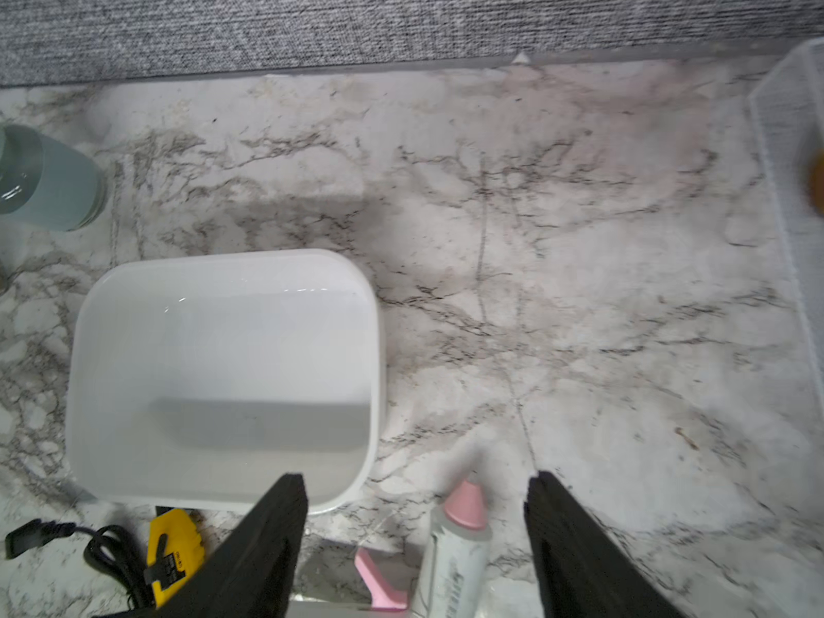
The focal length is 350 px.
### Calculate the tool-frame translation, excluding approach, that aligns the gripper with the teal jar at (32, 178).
13.4 inches to the left / 1.6 inches up

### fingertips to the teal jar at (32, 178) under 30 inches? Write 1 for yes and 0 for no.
1

